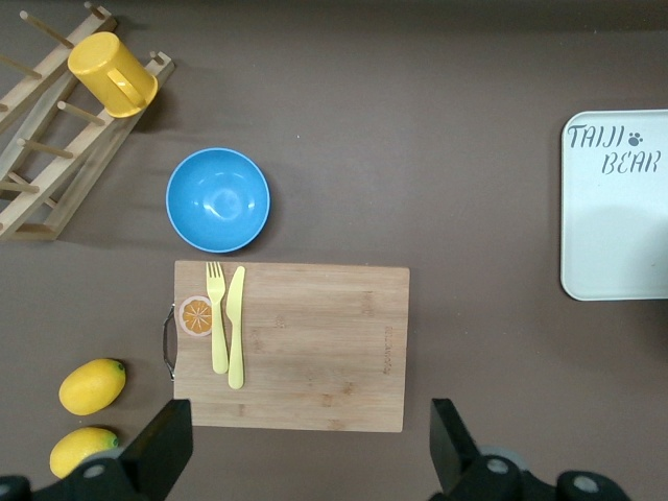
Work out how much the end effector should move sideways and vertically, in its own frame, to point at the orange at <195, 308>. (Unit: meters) 0.190 m to the left; 0.049 m down
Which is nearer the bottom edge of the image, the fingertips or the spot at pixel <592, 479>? the spot at pixel <592, 479>
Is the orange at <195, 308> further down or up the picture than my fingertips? up
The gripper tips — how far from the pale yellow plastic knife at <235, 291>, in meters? 0.425 m
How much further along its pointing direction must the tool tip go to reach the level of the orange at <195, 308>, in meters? 0.402 m
